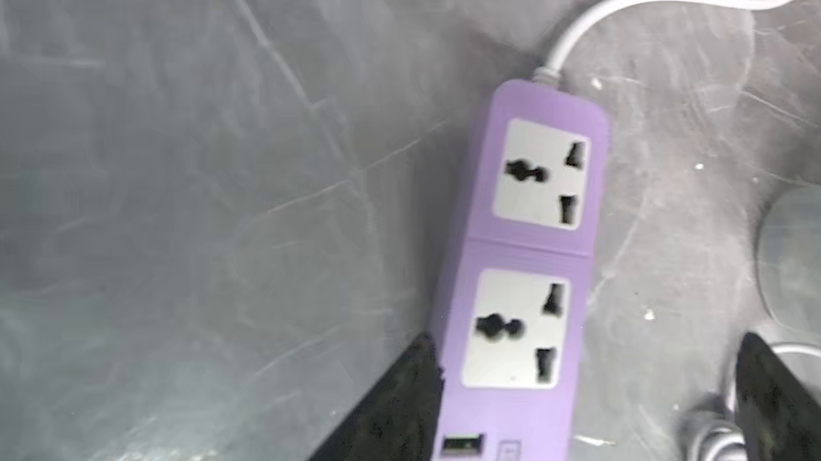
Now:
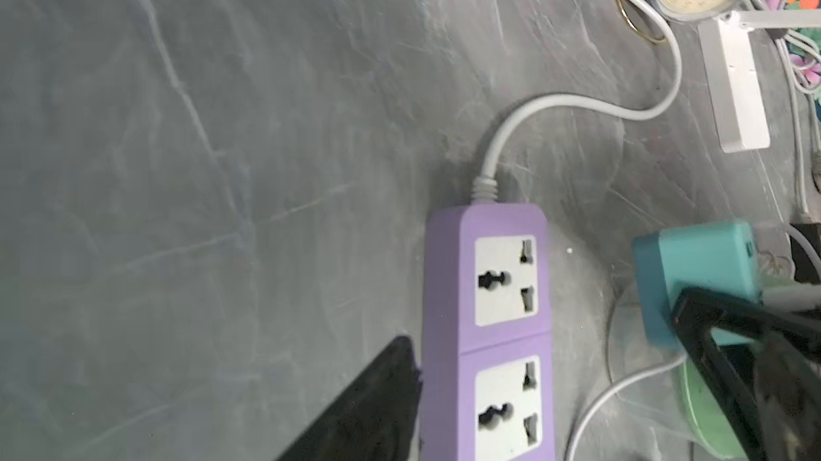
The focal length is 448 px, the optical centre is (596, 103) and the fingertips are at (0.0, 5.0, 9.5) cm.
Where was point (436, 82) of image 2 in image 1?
[520, 0]
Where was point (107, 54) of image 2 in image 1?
[201, 25]
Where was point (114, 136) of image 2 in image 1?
[223, 101]
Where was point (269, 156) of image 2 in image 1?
[363, 102]
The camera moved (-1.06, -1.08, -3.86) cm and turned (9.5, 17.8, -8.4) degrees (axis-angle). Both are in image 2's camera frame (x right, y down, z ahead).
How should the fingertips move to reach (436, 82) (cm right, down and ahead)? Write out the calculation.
Match in image 1: (520, 0)
Lens distortion: small
Corrected for the turn = (520, 0) rotated by (-9.5, -17.8, 8.4) degrees = (381, 48)
Parallax in x = 381 − 436 = -55 px
Pixels from centre = 381 − 596 = -215 px
Depth = (focal length × move right − pixels from centre × move ahead) / parallax = (448 × (-1.06) − (-215) × (-3.86)) / (-55) = (-474.88 − 829.9) / (-55) = -1304.78 / (-55) = 23.7 cm
Right of the camera = (x − centre x) × depth / focal length = (436 − 596) × 23.7 / 448 = -8.5 cm
Down from the camera = (y − centre y) × depth / focal length = (82 − 103) × 23.7 / 448 = -1.1 cm
From the fingertips = (right, down, depth) − fingertips = (-8.5, -1.1, 23.7) − (0.0, 5.0, 9.5) = (-8.5, -6.1, 14.2) cm
Between the fingers? no
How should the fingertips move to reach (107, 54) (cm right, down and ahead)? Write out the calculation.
Match in image 1: (201, 25)
Lens distortion: small
Corrected for the turn = (201, 25) rotated by (-9.5, -17.8, 8.4) degrees = (-110, -9)
Parallax in x = -110 − 107 = -217 px
Pixels from centre = -110 − 596 = -706 px
Depth = (focal length × move right − pixels from centre × move ahead) / parallax = (448 × (-1.06) − (-706) × (-3.86)) / (-217) = (-474.88 − 2725.16) / (-217) = -3200.04 / (-217) = 14.7 cm
Right of the camera = (x − centre x) × depth / focal length = (107 − 596) × 14.7 / 448 = -16.0 cm
Down from the camera = (y − centre y) × depth / focal length = (54 − 103) × 14.7 / 448 = -1.6 cm
From the fingertips = (right, down, depth) − fingertips = (-16.0, -1.6, 14.7) − (0.0, 5.0, 9.5) = (-16.0, -6.6, 5.2) cm
Between the fingers? no
